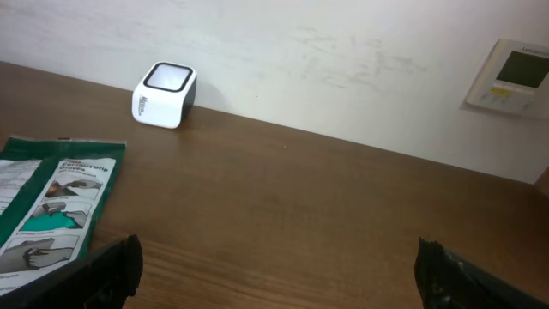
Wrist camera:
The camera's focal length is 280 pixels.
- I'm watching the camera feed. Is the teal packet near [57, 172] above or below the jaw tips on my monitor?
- Above.
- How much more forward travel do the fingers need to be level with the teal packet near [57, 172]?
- Approx. 8.7 inches.
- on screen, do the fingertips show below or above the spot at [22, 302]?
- Above.
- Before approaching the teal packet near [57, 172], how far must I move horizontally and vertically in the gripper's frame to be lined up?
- 10.3 inches left and 3.5 inches down.
